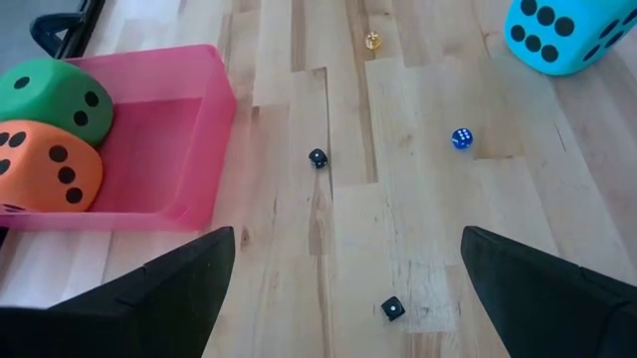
Input: Checking: how far is the surface at (122, 78) from the surface at (256, 330), in cm? Just the number.
Output: 31.9
Input: Camera-to-surface at (326, 77) range, in cm? Just the number.
Output: 36.9
Input: How far off is the surface at (122, 78) from whoever took this picture, in cm? Just the number.
Output: 37.0
Input: How much distance lies between the surface at (326, 77) and the surface at (464, 55), point to point, in cm? Just the number.
Output: 15.2
